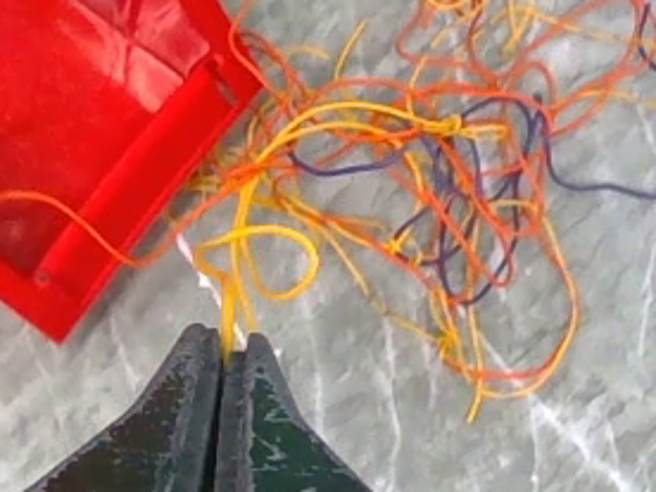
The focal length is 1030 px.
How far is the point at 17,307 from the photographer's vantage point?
318mm

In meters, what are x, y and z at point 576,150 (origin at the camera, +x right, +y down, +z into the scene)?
(0.101, -0.039, 0.427)

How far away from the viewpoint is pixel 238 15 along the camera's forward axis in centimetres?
40.3

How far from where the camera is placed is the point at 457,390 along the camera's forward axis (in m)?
0.40

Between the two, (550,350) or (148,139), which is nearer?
(148,139)

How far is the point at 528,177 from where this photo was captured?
42.0 cm

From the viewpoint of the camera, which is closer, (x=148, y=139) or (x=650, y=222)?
(x=148, y=139)

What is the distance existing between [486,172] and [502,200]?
0.043ft

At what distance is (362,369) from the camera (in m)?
0.39

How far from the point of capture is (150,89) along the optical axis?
38.8cm

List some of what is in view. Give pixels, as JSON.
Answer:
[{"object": "cables", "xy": [410, 162]}]

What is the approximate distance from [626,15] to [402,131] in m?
0.12

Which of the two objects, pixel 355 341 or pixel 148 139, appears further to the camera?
pixel 355 341

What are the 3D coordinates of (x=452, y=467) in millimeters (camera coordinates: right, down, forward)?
(47, 84, 395)

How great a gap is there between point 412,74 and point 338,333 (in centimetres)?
10.9

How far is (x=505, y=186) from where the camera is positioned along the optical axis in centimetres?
41.7

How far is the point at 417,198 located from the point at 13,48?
165mm

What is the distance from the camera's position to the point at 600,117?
0.43 m
